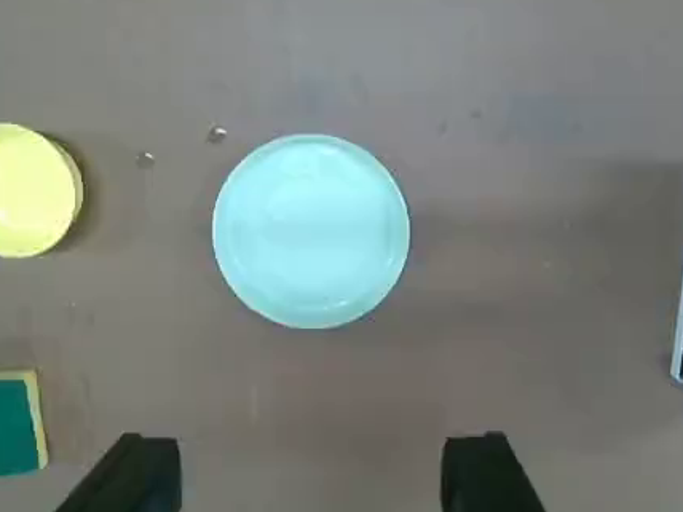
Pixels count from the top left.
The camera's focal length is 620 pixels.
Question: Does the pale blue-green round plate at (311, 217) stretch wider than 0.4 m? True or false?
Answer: false

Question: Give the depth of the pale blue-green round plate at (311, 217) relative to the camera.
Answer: roughly 0.590 m

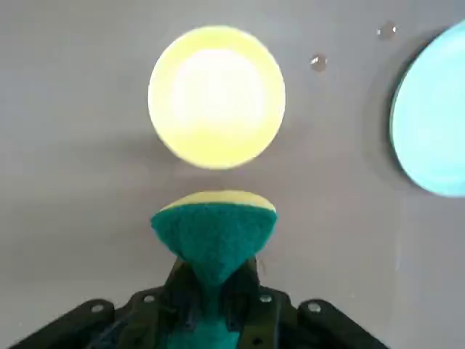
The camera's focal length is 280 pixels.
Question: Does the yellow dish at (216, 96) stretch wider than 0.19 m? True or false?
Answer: false

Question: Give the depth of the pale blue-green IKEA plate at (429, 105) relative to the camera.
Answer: roughly 0.300 m

